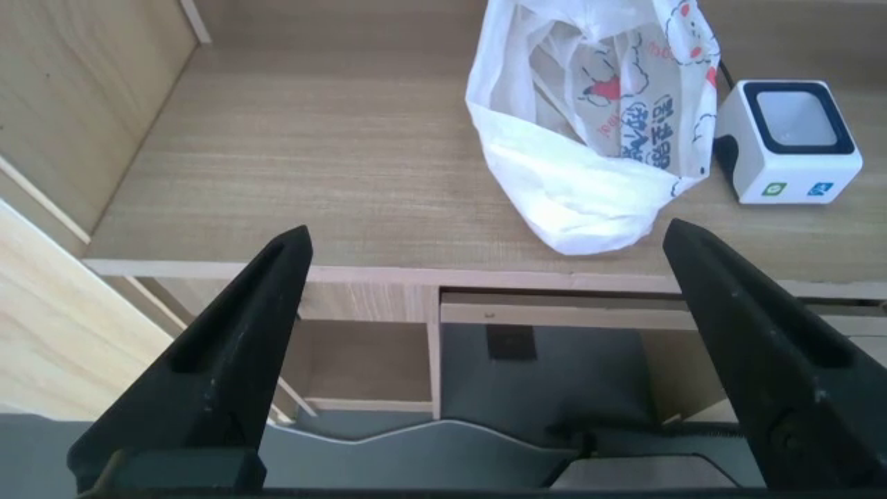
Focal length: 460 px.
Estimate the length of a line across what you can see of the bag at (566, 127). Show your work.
Real size: about 21.0 cm
Edges: (477, 127), (713, 127)
Size in the image = 713 - 477 = 236 px
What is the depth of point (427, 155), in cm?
47.3
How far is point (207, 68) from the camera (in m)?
0.542
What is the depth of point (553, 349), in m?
1.106
